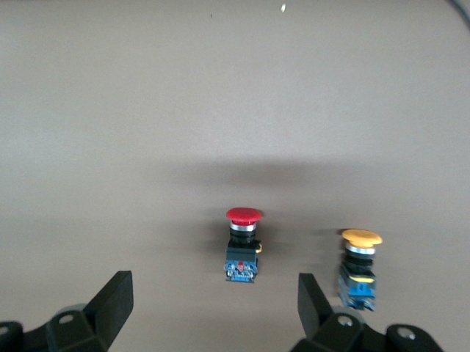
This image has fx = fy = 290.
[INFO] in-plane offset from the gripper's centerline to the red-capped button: right: 0.8 inches / up: 0.0 inches
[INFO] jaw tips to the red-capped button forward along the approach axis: 5.5 inches
